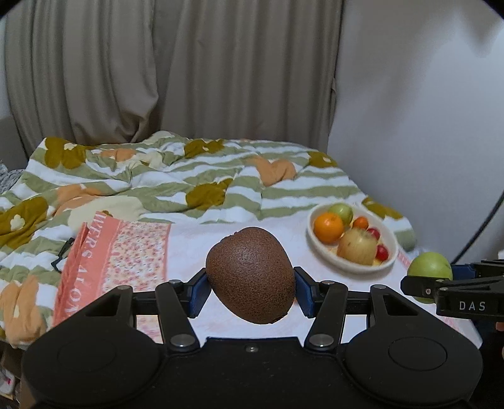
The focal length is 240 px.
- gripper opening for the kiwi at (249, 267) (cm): 5
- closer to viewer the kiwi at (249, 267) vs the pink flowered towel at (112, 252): kiwi
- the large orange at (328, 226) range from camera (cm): 42
